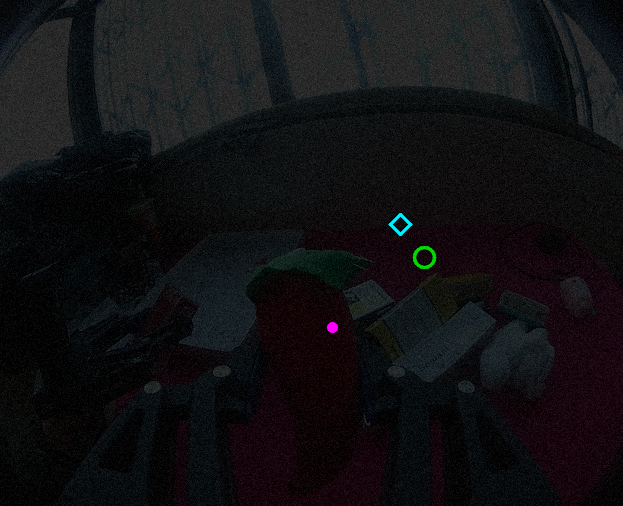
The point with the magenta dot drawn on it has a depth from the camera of 87 mm.
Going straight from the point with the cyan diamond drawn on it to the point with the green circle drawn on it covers 131 mm.
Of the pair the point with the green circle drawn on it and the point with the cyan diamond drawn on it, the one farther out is the point with the cyan diamond drawn on it.
